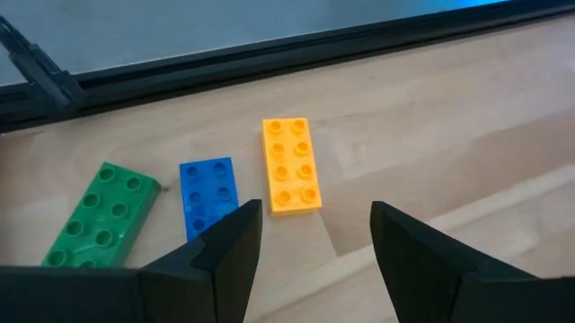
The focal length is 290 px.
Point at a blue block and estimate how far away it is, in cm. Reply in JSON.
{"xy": [208, 195], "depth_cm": 17.3}
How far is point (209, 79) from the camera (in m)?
0.21
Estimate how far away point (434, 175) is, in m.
0.23
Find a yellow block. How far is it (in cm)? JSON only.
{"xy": [290, 165], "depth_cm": 19.2}
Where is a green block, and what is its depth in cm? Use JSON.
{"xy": [97, 215], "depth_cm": 15.9}
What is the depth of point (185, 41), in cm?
23.7
